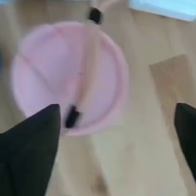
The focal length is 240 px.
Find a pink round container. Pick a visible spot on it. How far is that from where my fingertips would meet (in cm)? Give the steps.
Where the fingertips would meet: at (120, 115), depth: about 11.0 cm
Pink round container: at (71, 77), depth: about 18.5 cm
Forward = object depth - fingertip depth = 18.5 - 11.0 = 7.5 cm
Right of the fingertips: about -3.1 cm
Down from the fingertips: about -1.6 cm
Distance = sqrt(forward^2 + right^2 + down^2) = sqrt(7.5^2 + (-3.1)^2 + (-1.6)^2) = 8.3 cm
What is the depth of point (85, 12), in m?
0.269
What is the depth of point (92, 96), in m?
0.178
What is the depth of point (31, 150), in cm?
7.1
